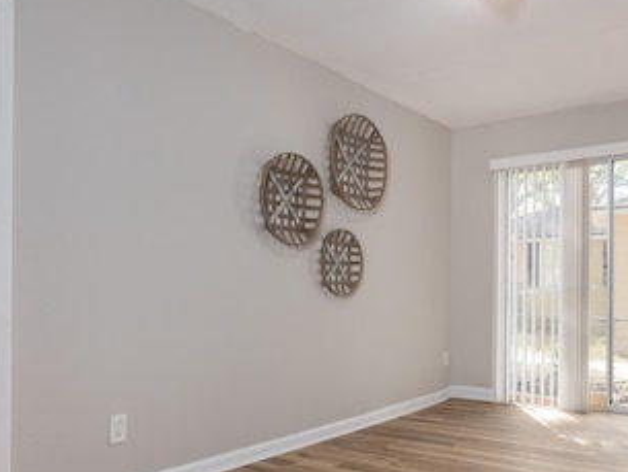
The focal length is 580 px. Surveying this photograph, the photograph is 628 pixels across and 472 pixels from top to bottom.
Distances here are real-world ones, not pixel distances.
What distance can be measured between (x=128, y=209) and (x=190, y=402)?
101 centimetres

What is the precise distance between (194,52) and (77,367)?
5.47ft

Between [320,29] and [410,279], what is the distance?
6.78 feet

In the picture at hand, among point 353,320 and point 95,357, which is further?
point 353,320

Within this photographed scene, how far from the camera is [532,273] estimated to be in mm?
4776

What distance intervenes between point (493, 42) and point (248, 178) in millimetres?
1643

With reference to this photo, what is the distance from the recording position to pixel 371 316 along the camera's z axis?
13.7 feet

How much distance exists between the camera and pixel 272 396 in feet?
11.1

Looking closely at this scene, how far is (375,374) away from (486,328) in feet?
4.20

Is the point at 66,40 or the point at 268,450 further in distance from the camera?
the point at 268,450

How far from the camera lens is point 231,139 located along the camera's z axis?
3.28 meters

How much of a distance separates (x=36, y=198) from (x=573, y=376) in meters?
3.92

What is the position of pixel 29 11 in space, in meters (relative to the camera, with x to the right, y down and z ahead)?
(-1.12, -0.88, 2.51)

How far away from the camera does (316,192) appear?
3.73 metres

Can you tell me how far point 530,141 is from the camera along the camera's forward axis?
16.0ft

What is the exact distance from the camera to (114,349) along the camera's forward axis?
8.74 ft

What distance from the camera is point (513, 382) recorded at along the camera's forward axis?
4769 millimetres

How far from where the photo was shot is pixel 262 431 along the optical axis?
10.9 ft

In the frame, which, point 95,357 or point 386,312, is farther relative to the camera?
point 386,312

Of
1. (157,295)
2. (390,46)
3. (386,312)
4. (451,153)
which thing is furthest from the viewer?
(451,153)

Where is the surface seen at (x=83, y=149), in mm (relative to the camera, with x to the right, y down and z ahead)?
(-979, -357, 2622)

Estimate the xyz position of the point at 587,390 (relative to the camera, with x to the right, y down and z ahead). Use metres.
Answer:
(2.18, 1.23, 4.38)

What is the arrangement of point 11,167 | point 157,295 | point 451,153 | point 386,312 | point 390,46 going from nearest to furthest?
point 11,167
point 157,295
point 390,46
point 386,312
point 451,153
